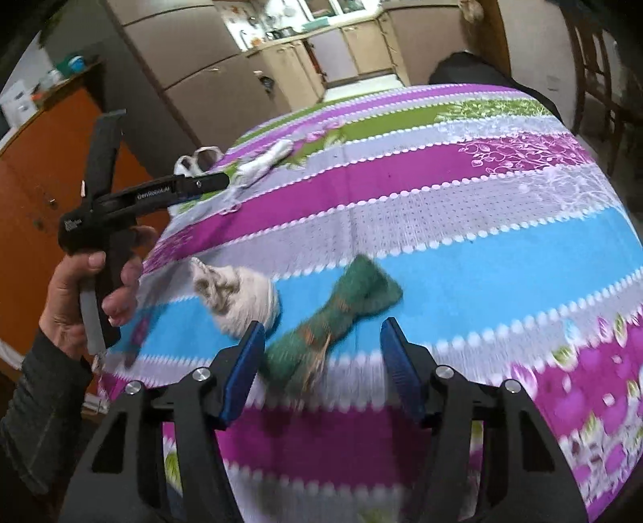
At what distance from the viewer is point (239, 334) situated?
0.142 metres

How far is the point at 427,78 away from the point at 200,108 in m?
1.273

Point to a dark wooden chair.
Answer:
[599,73]

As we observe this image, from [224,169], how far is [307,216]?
258 mm

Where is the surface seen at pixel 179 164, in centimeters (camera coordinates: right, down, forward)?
(-40.7, -28.6, 56.5)

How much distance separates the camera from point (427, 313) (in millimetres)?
124

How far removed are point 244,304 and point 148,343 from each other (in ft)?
0.525

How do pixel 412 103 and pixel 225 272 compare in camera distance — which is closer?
pixel 225 272

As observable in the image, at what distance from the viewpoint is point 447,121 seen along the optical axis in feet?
0.732

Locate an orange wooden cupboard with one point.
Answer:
[40,169]

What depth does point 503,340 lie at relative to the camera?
9.8 cm

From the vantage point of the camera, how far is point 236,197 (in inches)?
11.26

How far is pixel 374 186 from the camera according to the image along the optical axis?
19.9 centimetres

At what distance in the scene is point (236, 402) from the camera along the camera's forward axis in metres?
0.068

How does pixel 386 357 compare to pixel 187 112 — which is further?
pixel 187 112

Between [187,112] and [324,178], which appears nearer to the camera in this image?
[324,178]

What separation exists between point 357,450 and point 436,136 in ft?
0.899

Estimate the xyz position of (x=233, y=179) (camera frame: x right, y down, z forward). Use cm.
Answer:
(-13.1, -12.5, 32.6)

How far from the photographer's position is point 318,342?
12.3 cm
